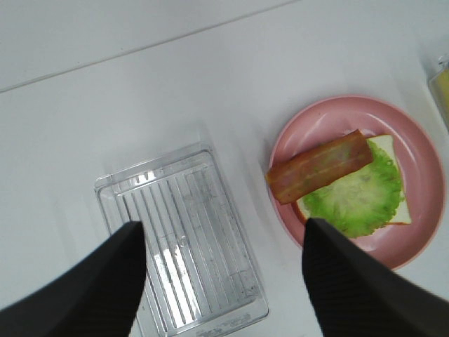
Is it a move to the right to line the TCP up with the plate at (x=421, y=176)? Answer yes or no.
Answer: yes
What's the approach distance from the fingertips to the plate at (x=421, y=176)? [centimeters]
Answer: 28.3 centimeters
